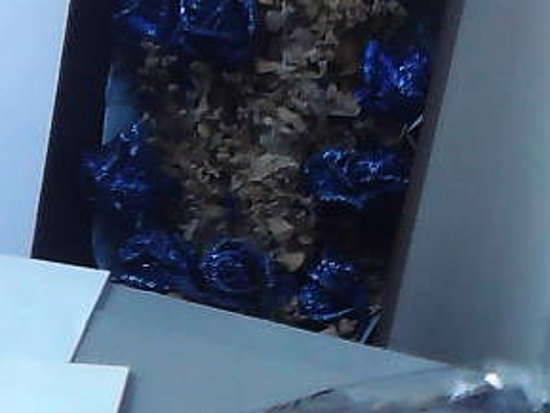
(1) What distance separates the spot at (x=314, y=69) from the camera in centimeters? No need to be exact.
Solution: About 52 centimetres from the camera.
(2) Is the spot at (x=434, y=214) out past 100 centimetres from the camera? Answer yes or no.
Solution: no
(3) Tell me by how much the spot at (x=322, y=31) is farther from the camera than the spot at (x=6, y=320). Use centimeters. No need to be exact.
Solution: 21 centimetres.
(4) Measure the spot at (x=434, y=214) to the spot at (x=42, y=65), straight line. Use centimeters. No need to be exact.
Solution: ~31 centimetres
